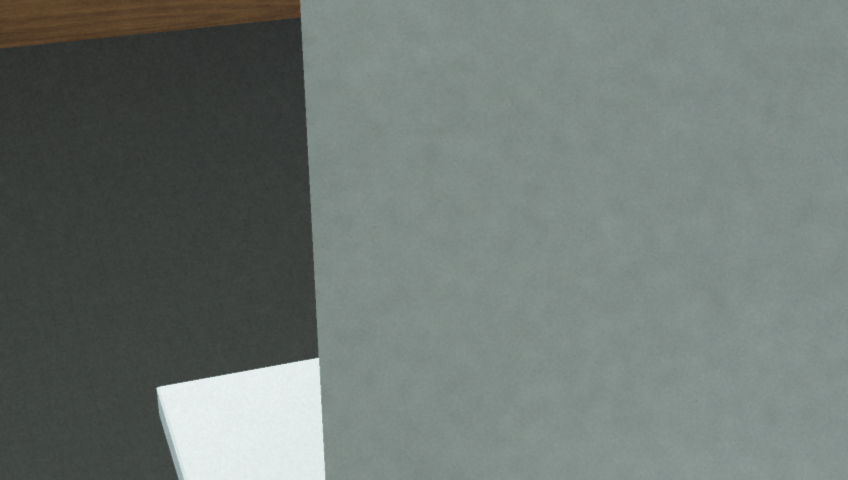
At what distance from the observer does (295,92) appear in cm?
383.8

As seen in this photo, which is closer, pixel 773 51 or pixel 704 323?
pixel 773 51

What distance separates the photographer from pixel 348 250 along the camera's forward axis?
0.753 metres

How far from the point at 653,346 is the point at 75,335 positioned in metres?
2.278

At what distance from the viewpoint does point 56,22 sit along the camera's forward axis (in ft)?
13.494

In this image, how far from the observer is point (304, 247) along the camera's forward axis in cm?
316.8

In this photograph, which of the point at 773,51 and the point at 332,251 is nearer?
the point at 773,51

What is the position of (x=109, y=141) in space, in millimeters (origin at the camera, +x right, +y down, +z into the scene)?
(-712, -223, 3610)

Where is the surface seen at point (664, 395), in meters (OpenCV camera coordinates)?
(0.113, 0.073, 0.751)

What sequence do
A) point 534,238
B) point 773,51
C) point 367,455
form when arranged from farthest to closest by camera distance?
point 367,455 > point 534,238 > point 773,51

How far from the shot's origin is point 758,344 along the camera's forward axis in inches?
28.61

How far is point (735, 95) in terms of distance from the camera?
0.672 metres

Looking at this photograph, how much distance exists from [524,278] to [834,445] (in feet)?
0.539

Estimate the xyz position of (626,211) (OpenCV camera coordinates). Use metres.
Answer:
(0.090, -0.013, 0.710)

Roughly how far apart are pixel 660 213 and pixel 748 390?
9.9 cm

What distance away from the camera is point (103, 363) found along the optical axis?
9.219 feet

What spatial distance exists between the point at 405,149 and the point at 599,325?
0.402 ft

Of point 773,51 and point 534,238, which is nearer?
point 773,51

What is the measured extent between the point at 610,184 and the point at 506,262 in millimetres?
65

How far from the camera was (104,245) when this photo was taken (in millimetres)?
3185

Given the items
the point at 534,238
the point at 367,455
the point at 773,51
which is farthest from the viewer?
the point at 367,455

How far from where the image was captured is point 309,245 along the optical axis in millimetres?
3175

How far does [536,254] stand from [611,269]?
35mm
